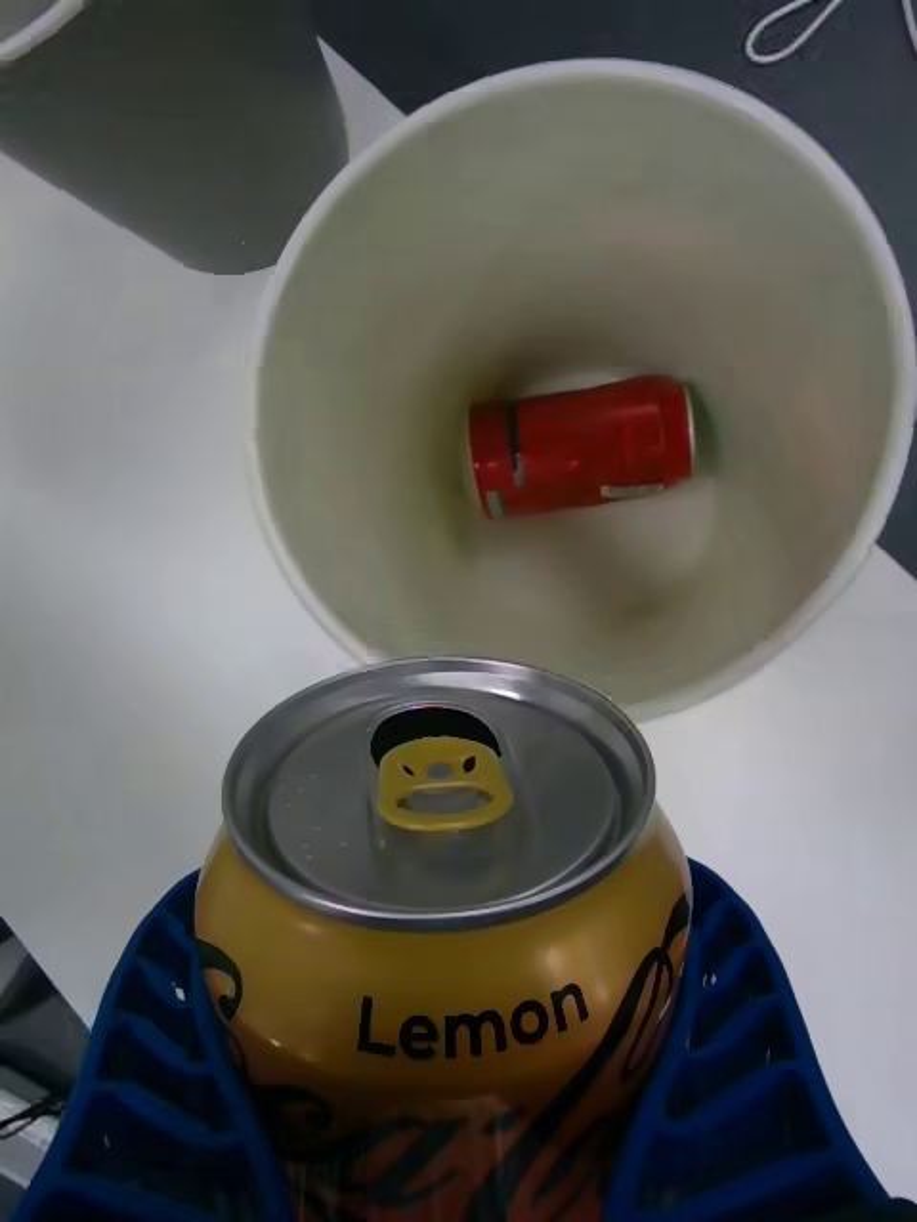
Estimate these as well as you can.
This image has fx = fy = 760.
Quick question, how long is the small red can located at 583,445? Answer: 136 mm.
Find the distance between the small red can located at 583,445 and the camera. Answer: 400 mm.
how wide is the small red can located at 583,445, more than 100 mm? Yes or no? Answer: No.
